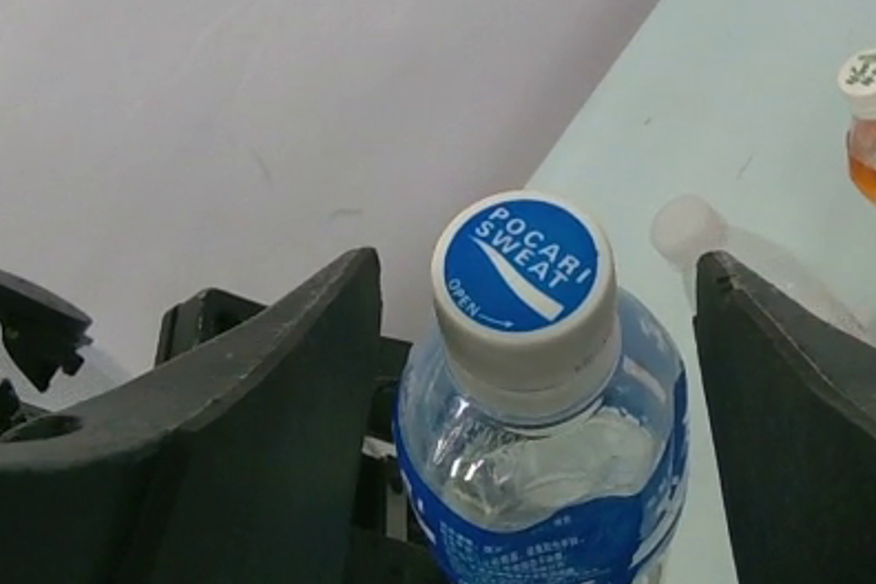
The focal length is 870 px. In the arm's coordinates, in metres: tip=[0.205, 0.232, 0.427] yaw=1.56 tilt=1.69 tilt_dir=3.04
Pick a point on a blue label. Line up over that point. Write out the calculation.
Blue label: pixel (520, 264)
Going straight down, the gripper lands at: (535, 269)
Error right in the image ≈ 0.005 m
Error up in the image ≈ -0.009 m
Image right, in the arm's axes = (cos(yaw), sin(yaw)) = (cos(1.56), sin(1.56)) = (0.011, 1.000)
Image up, in the arm's axes = (-sin(yaw), cos(yaw)) = (-1.000, 0.011)
Move = error right × image right + error up × image up = 0.005 × (0.011, 1.000) + (-0.009) × (-1.000, 0.011) = (0.009, 0.005) m
New position = tip + move = (0.205, 0.232) + (0.009, 0.005) = (0.214, 0.237) m
Length of the move = √(0.009² + 0.005²) = 0.010 m
Lined up to begin with (within 0.02 m)? 0.010 < 0.02, so yes
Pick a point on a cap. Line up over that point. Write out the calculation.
Cap: pixel (689, 226)
Going straight down, the gripper lands at: (535, 269)
Error right in the image ≈ -0.056 m (as if seen from straight overhead; perspective puts the point's pixel right of the landing spot)
Error up in the image ≈ 0.175 m
Image right, in the arm's axes = (cos(yaw), sin(yaw)) = (cos(1.56), sin(1.56)) = (0.011, 1.000)
Image up, in the arm's axes = (-sin(yaw), cos(yaw)) = (-1.000, 0.011)
Move = error right × image right + error up × image up = -0.056 × (0.011, 1.000) + 0.175 × (-1.000, 0.011) = (-0.176, -0.054) m
New position = tip + move = (0.205, 0.232) + (-0.176, -0.054) = (0.029, 0.178) m
Length of the move = √((-0.176)² + (-0.054)²) = 0.184 m
Lined up to begin with (within 0.02 m)? 0.184 ≥ 0.02, so no
